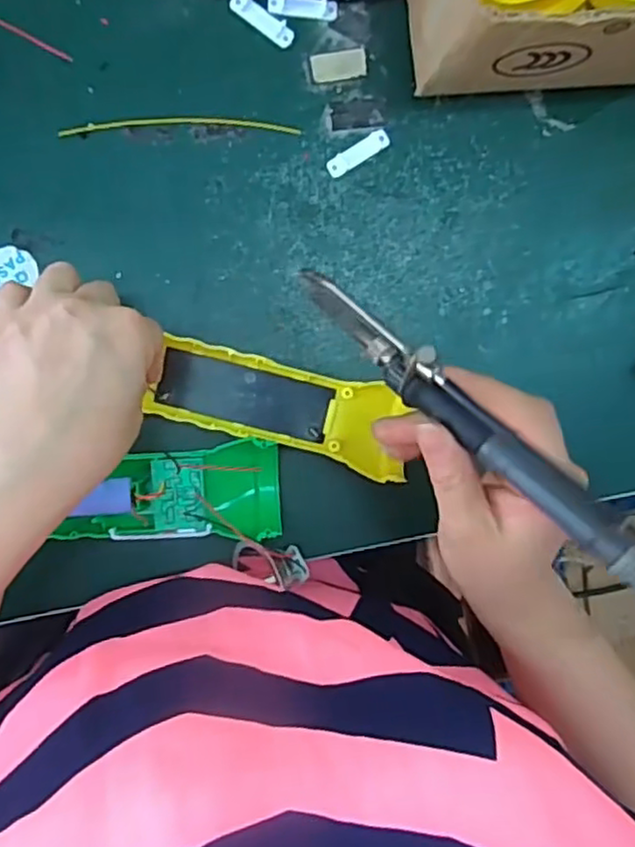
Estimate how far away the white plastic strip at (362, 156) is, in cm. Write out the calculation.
Endpoints: (328, 173), (388, 134)
Physical size ≈ 3.9 cm
Size in the image = √((388 - 328)² + (173 - 134)²) = 72 px
Focal length ≈ 690 px
Distance from the camera = focal length × physical size / size in the image = 690 × 3.9 / 72 = 37.4 cm
